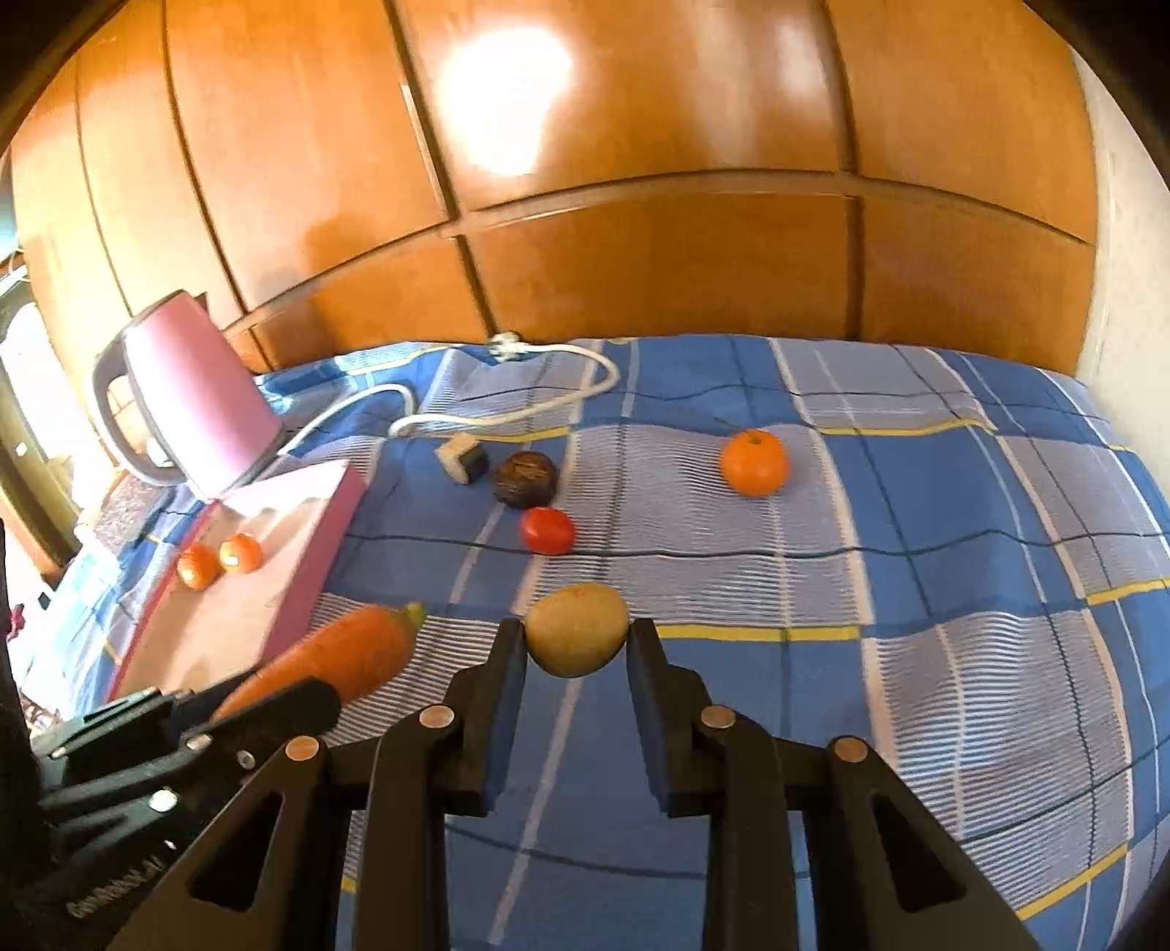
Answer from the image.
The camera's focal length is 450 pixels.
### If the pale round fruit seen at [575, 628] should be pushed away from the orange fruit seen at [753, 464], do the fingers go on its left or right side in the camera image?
right

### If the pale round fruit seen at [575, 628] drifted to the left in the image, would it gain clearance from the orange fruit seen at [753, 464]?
yes

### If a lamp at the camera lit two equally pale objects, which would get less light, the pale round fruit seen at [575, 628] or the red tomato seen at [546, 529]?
the red tomato

